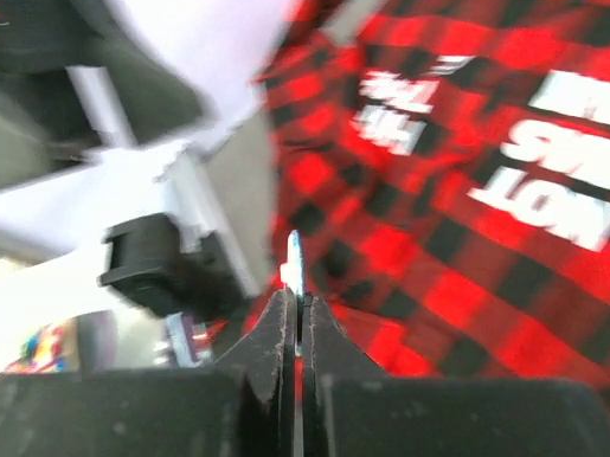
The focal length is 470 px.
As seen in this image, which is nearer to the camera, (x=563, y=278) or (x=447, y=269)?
(x=563, y=278)

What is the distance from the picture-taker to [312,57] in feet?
2.038

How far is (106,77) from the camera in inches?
9.84

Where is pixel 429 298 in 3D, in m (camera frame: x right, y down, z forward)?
(0.103, 0.058, 0.379)

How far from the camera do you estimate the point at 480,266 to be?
0.365 m

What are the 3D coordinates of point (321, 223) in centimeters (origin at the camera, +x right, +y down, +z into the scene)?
(1.8, -0.5, 49.3)

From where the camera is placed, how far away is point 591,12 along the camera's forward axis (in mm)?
396

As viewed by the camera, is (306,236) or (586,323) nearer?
(586,323)

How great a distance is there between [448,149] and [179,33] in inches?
16.70

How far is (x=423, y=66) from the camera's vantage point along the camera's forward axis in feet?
1.594

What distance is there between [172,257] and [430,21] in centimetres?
37.0

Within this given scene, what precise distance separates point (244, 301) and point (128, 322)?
23.8 cm

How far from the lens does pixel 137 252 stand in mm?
431

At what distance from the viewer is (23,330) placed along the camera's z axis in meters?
0.482

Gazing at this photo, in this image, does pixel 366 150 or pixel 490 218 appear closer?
pixel 490 218

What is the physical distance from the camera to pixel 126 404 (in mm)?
33

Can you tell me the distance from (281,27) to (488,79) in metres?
0.371

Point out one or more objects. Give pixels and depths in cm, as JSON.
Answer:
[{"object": "brooch", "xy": [295, 263], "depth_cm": 15.0}]
